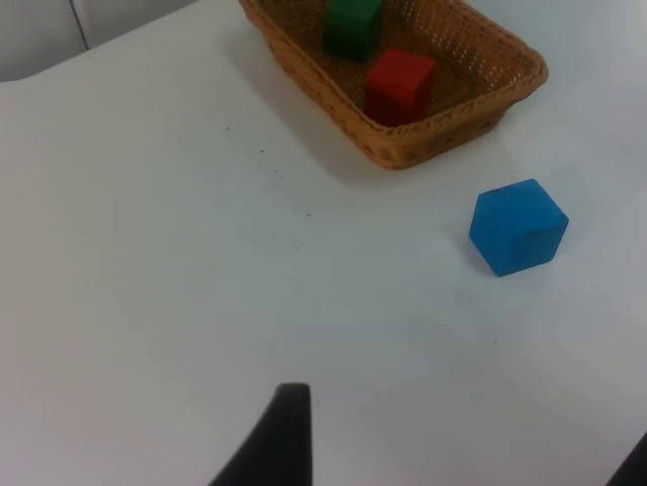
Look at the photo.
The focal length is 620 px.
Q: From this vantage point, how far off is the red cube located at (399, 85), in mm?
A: 556 mm
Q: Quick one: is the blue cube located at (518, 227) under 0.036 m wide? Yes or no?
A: No
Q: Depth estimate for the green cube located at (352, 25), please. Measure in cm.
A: 63.2 cm
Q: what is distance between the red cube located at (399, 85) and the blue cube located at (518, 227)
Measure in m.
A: 0.178 m
